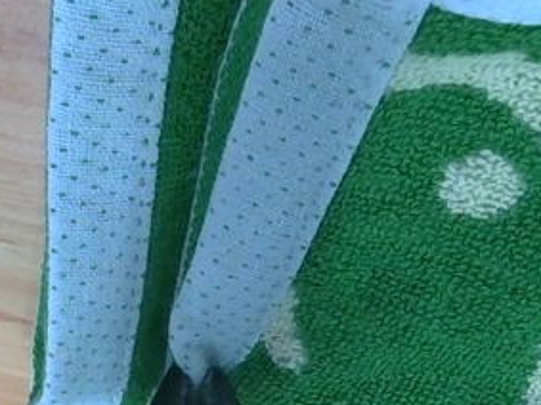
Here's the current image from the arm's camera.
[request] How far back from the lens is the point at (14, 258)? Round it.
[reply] About 14 cm.
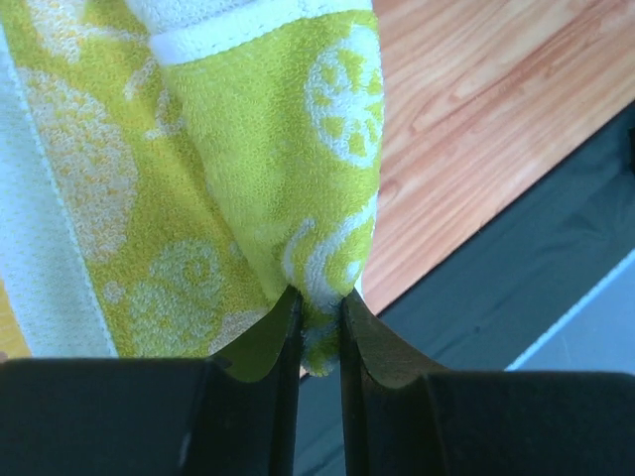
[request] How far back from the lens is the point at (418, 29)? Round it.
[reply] About 15 cm.
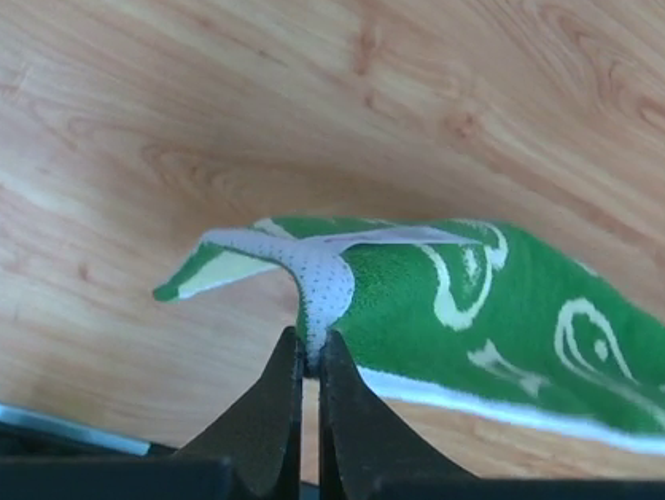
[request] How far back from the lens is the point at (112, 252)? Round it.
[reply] About 36 cm.
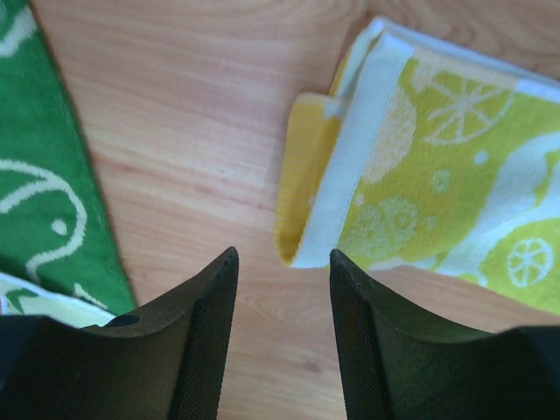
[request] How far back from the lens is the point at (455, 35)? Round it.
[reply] About 18 cm.
